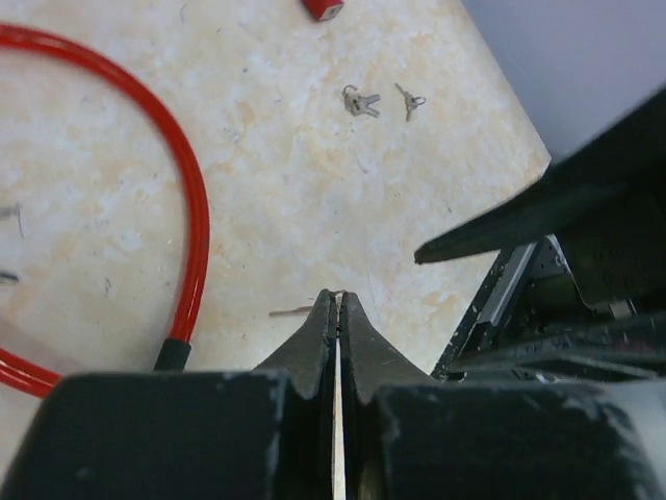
<question>Please tell me the depth of pixel column 594, row 375 as seen from the camera. [mm] Roughly is fine. Just the number.</question>
<answer>168</answer>
<question>Estimate the distance between the camera and pixel column 84, row 367. [mm] Roughly is fine. Just the number.</question>
<answer>220</answer>
<question>how far between pixel column 84, row 367 and pixel column 594, row 375
[mm] Roughly is fine. Just the number.</question>
<answer>252</answer>
